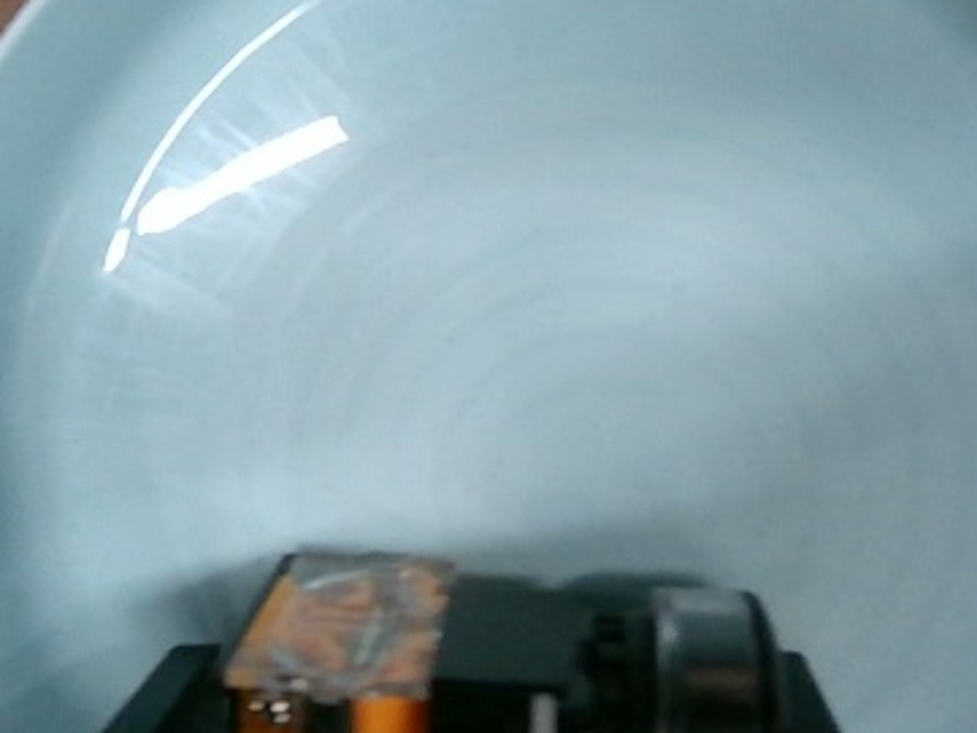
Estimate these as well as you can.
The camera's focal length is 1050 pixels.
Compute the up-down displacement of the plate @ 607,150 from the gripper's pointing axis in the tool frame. up: 8.7 cm
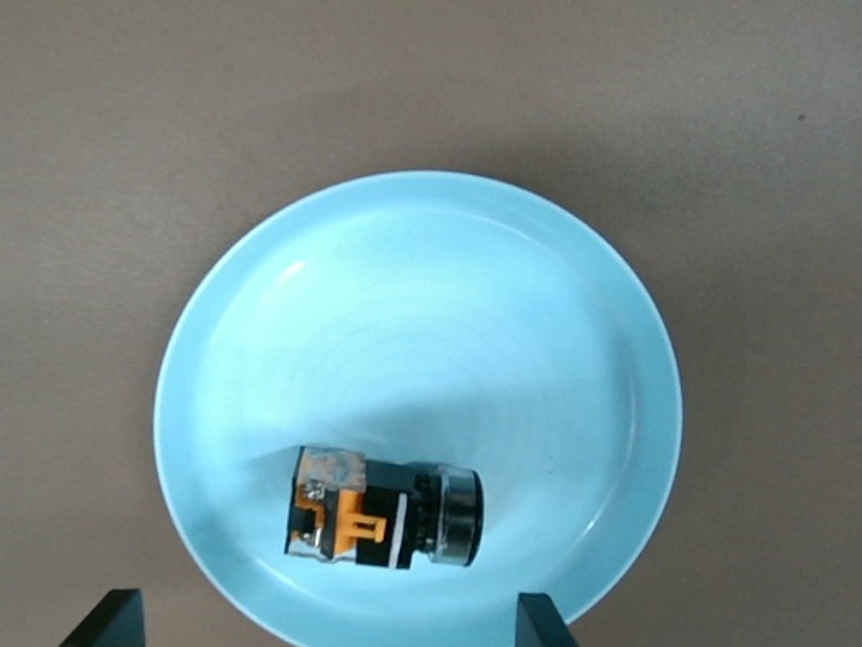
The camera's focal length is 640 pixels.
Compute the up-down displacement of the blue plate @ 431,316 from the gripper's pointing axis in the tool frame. up: 8.2 cm
